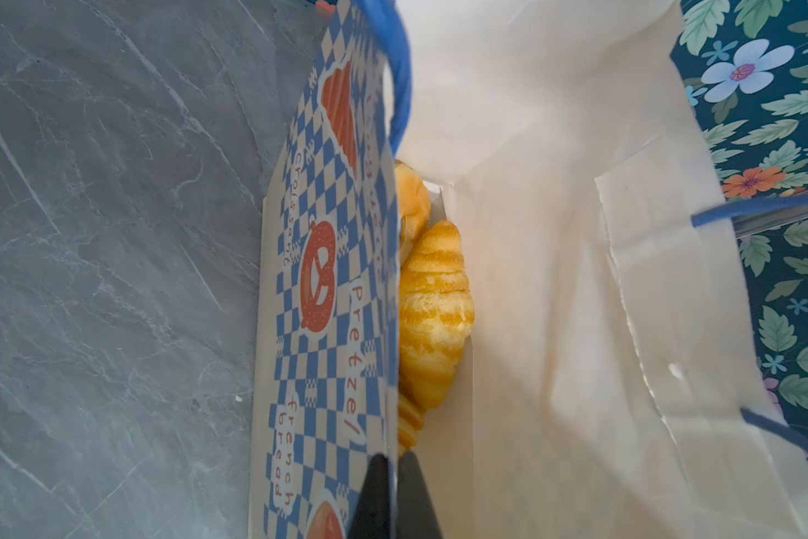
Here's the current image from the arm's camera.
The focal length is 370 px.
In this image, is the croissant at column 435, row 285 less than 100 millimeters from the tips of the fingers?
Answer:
nope
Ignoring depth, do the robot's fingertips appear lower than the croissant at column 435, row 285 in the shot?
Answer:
yep
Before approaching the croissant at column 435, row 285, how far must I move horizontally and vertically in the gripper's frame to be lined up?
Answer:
right by 29 millimeters; down by 51 millimeters
